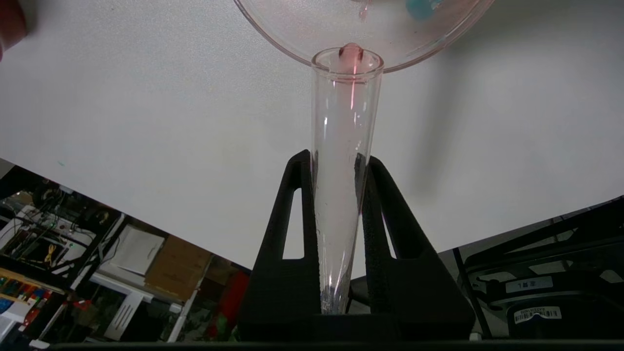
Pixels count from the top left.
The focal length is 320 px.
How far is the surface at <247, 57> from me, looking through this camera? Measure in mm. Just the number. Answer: 177
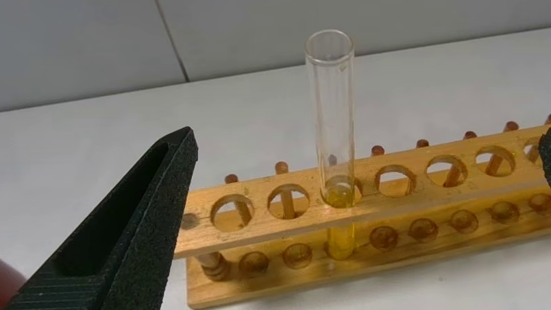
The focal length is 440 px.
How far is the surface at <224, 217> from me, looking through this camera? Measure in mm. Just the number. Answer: 256
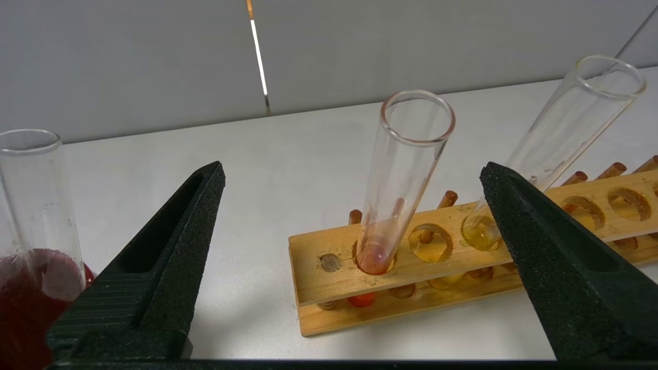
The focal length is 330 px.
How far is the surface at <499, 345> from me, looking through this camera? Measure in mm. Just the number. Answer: 226
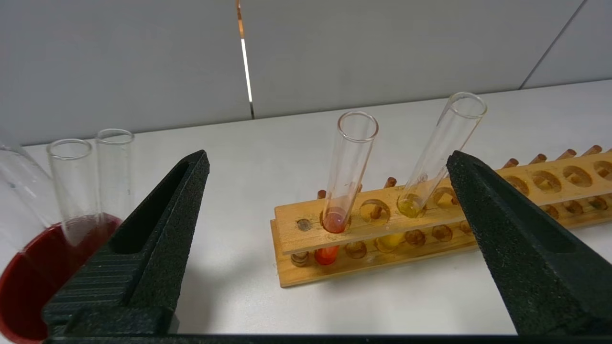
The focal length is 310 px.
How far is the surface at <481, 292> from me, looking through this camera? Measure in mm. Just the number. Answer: 282
